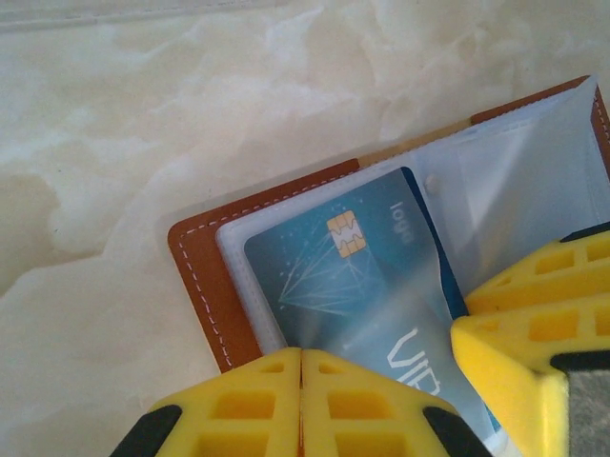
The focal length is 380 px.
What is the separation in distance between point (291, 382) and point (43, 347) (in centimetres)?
6.3

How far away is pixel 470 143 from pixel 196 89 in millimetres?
87

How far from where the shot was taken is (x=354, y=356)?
0.333 ft

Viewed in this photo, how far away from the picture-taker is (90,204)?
9.4 centimetres

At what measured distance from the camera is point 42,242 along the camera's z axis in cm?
9.0

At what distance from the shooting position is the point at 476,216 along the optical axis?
0.401ft

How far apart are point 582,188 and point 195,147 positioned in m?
0.14

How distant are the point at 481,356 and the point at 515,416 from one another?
0.01 metres

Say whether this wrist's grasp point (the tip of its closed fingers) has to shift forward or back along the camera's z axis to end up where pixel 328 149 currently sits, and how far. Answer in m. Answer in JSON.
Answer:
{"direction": "forward", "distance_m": 0.019}

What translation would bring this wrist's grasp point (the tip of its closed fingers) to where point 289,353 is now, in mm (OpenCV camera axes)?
(-3, -6, -7)

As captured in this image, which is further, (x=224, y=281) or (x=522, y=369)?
(x=224, y=281)

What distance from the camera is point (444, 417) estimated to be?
0.199 ft

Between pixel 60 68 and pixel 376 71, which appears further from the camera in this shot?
pixel 376 71

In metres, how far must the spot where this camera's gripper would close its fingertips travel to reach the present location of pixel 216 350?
0.02

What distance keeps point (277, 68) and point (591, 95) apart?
0.394ft

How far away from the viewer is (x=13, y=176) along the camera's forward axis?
0.09 meters

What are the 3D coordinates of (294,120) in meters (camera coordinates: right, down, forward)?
(-0.001, -0.033, 0.110)

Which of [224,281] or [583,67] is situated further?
[583,67]

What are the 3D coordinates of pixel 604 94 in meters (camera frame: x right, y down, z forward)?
(0.120, -0.054, 0.146)

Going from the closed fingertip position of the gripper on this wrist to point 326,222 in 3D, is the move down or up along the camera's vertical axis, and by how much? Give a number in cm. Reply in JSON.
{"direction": "up", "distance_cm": 3.7}

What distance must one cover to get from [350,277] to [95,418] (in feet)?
0.24

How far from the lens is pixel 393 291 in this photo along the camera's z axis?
4.13 inches

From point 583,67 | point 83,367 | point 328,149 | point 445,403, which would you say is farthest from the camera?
point 583,67

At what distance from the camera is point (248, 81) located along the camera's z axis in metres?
0.11

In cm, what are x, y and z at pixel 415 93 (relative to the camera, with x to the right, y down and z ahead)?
(3.8, -4.5, 12.2)

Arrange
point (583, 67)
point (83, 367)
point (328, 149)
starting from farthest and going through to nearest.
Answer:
1. point (583, 67)
2. point (328, 149)
3. point (83, 367)

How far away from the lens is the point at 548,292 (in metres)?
0.10
